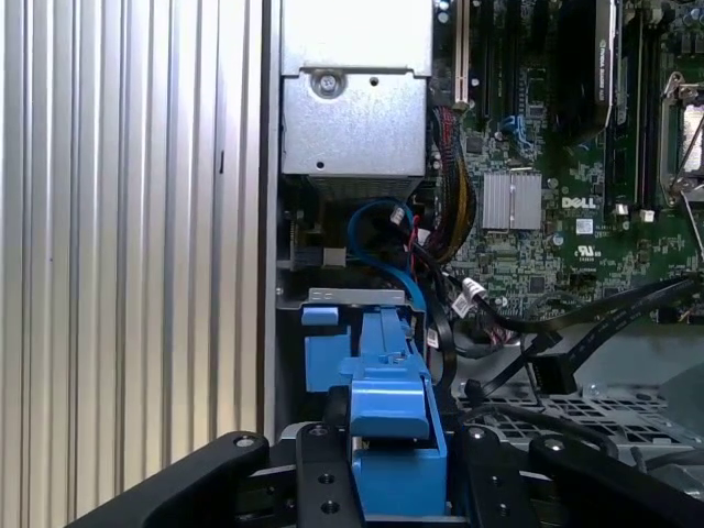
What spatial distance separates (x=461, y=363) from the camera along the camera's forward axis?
1.133 ft

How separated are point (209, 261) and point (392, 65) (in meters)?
0.230

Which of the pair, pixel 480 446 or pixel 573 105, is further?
pixel 573 105

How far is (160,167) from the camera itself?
35.4 cm

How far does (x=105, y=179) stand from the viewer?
354mm

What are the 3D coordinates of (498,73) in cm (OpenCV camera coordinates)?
(11.0, -14.8, 32.6)

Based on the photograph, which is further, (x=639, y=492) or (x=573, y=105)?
(x=573, y=105)

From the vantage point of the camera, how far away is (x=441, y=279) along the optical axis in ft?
0.848

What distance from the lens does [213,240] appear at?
0.355m

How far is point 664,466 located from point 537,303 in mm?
136

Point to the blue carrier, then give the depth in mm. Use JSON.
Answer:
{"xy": [391, 400], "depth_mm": 109}

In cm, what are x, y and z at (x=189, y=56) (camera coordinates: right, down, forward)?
(-13.4, -17.4, 35.4)

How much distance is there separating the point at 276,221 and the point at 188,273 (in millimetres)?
197

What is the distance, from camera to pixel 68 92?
0.354 meters

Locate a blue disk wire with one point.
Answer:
[352,231]

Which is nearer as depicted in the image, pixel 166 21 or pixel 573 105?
pixel 573 105

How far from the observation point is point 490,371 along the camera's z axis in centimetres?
34.3

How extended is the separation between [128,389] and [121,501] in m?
0.313

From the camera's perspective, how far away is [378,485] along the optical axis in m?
0.104
